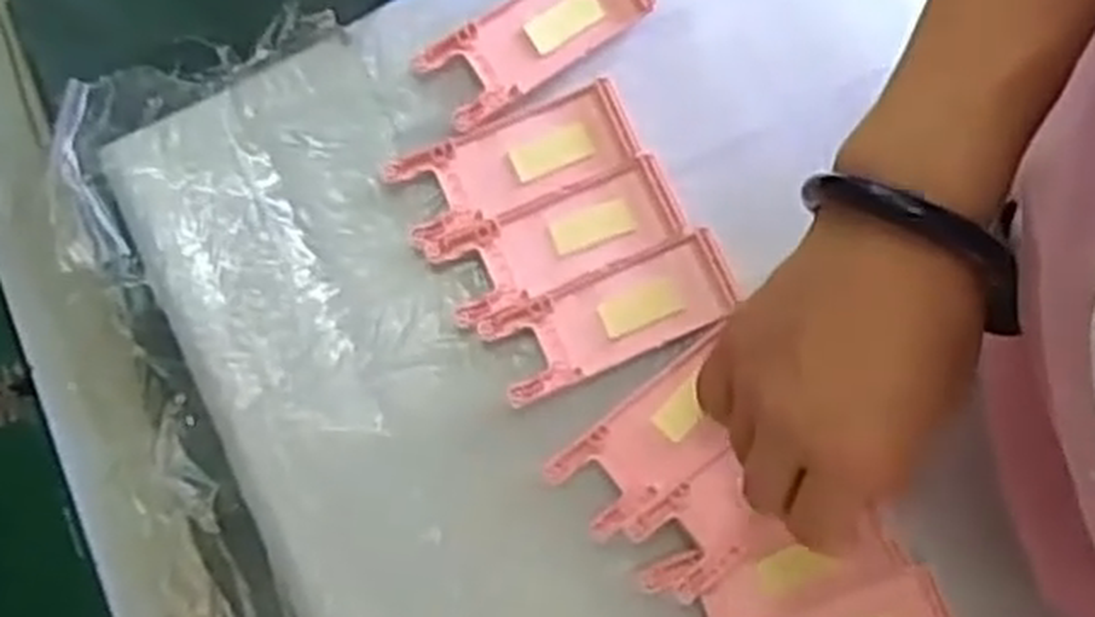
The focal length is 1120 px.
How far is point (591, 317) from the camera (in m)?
0.465
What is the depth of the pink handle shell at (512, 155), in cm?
47.8
